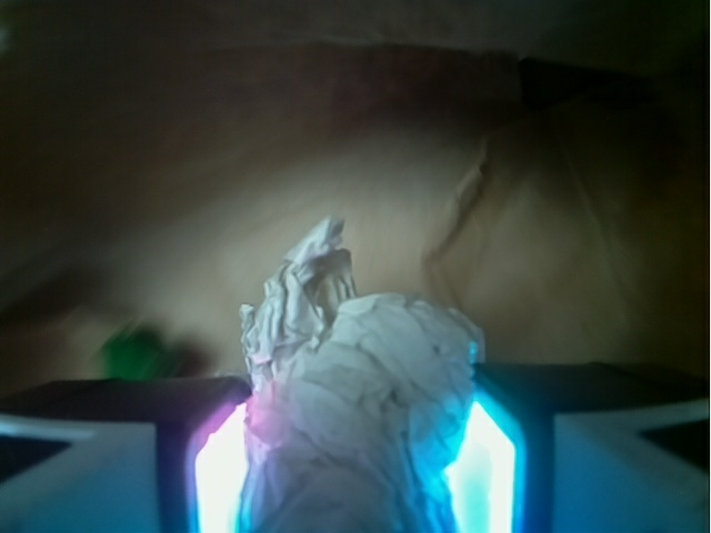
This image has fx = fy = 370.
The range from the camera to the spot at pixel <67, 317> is 0.14 m.
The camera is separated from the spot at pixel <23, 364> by 0.14 m.
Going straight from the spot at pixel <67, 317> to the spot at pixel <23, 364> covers 0.03 m.
